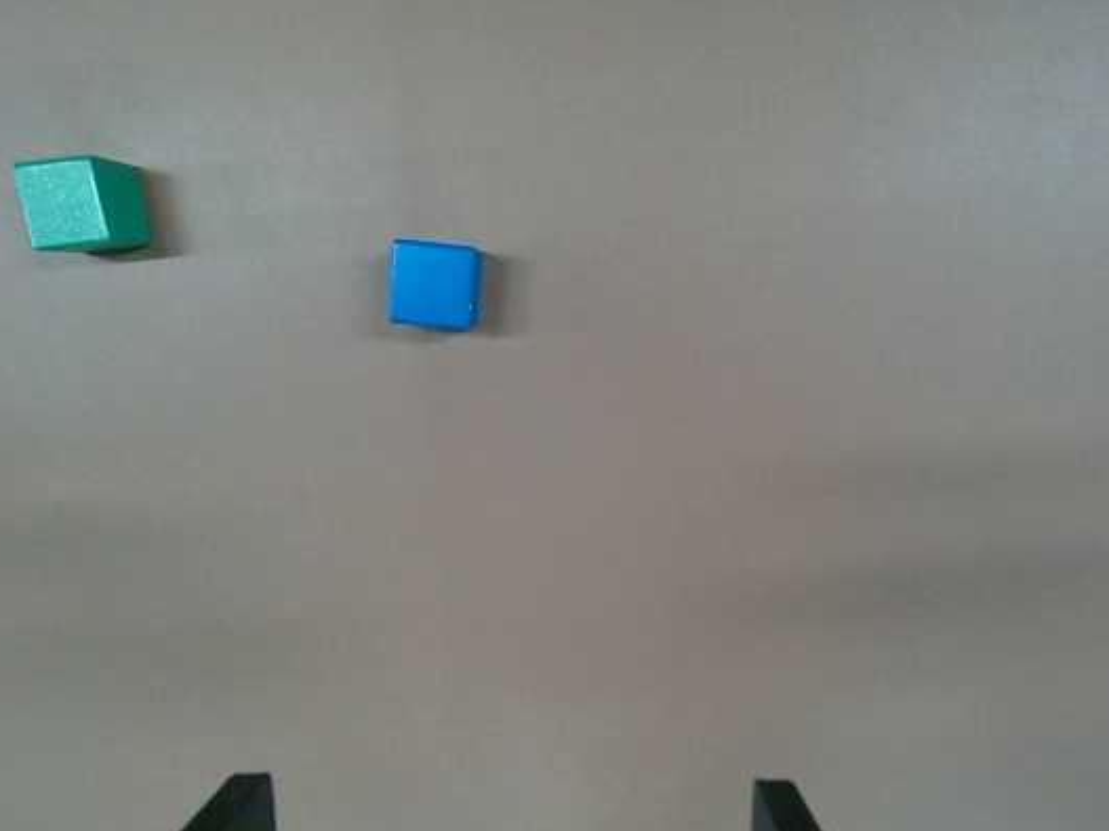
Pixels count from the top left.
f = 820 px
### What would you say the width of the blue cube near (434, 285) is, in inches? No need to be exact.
About 2 in, judging by the image.

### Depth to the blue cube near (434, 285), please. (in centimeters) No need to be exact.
The camera is 49 cm from the blue cube near (434, 285).

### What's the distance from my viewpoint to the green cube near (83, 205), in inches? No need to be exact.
Roughly 19 in.

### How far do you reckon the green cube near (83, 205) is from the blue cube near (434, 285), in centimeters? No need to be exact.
Approximately 21 cm.

